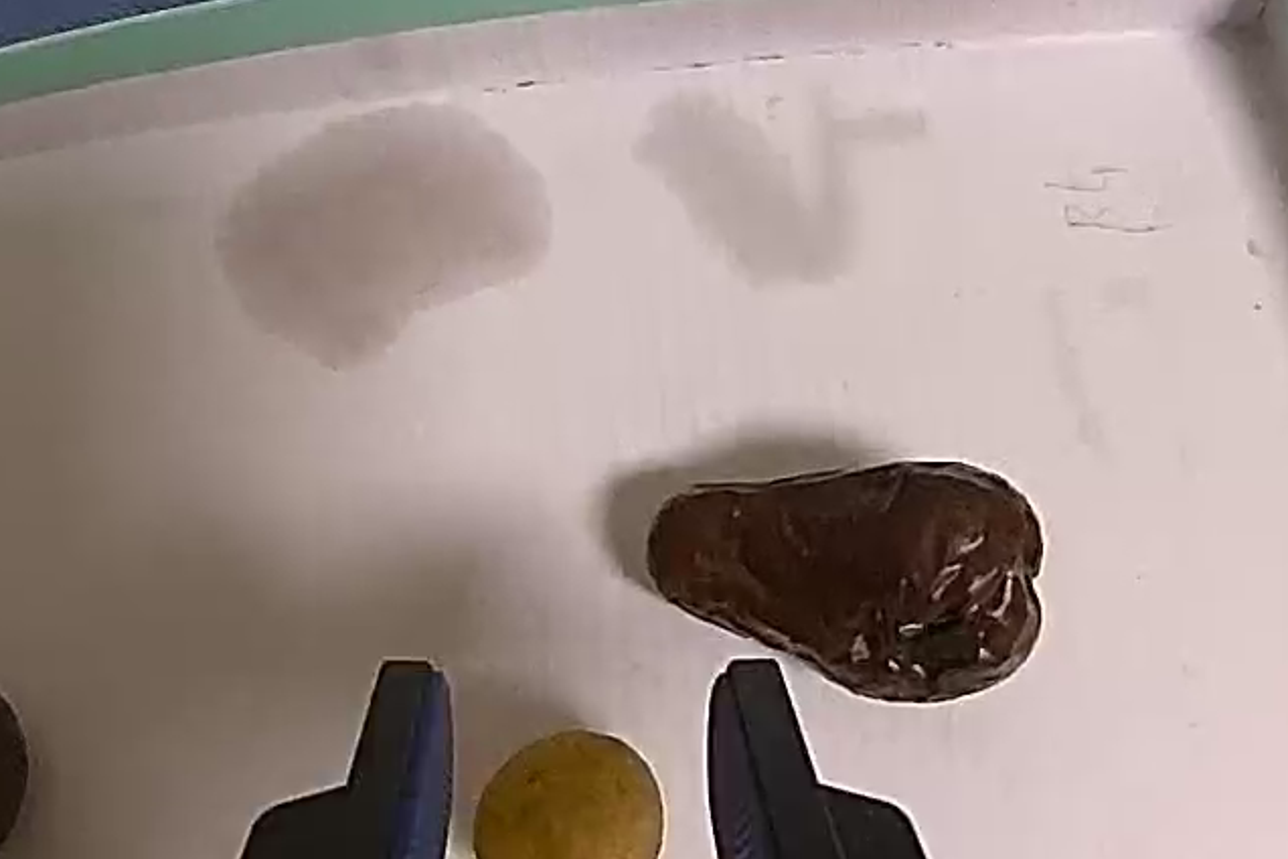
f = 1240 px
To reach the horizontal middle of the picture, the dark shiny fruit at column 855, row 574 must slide left.
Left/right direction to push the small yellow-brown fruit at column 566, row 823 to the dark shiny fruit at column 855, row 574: right.
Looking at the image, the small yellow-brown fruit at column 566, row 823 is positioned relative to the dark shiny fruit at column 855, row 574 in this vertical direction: down.
